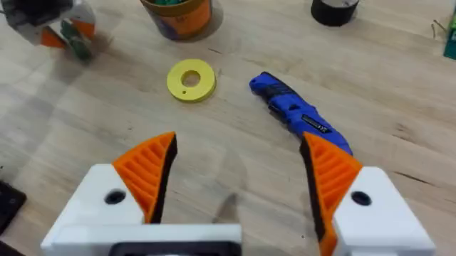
Could you tell me the width of the yellow disc near (189, 94), in cm? Leave out the unit. 9.0
the depth at the yellow disc near (189, 94), in cm? Leave out the unit. 46.7
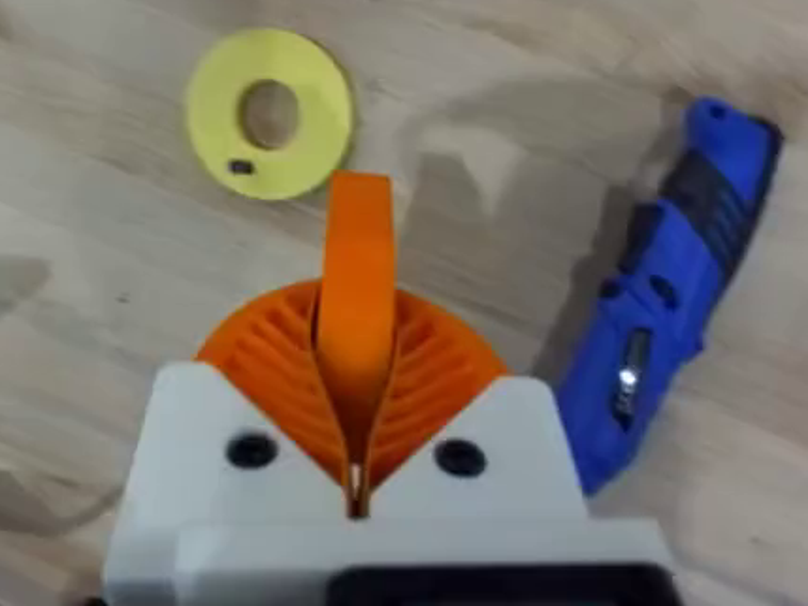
the depth at the yellow disc near (257, 57), in cm? Leave out the unit. 35.7
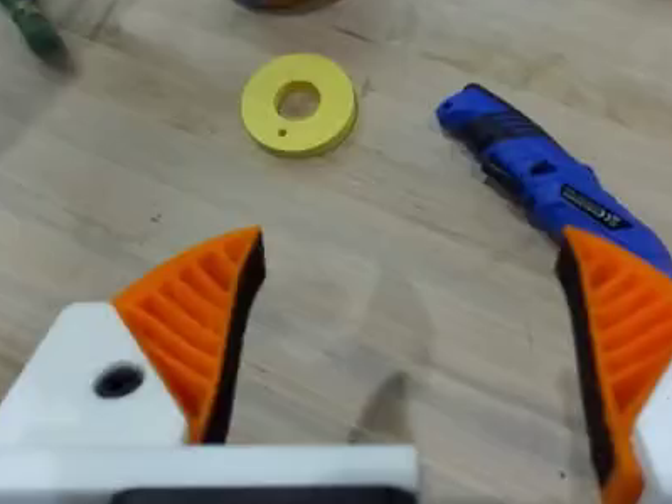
the depth at the yellow disc near (309, 135), in cm? Leave out the unit. 46.8
